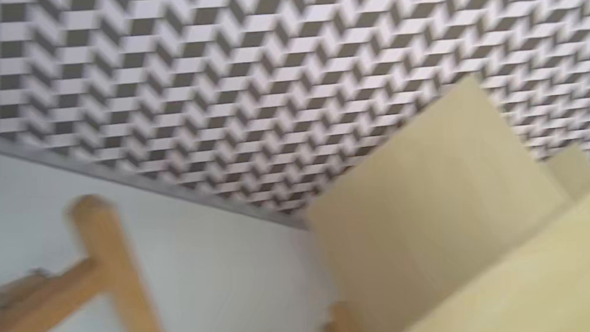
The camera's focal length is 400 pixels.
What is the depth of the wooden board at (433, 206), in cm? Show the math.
Actual size ≈ 30.8 cm
Opposite edges: (335, 284), (519, 139)
Size in the image = sqrt((519 - 335)^2 + (284 - 139)^2) = 234 px
Depth = focal length * actual size / size in the image = 400 * 30.8 / 234 = 52.6 cm
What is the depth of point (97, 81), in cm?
45.1
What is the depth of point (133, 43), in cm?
42.8
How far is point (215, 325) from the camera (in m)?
0.511
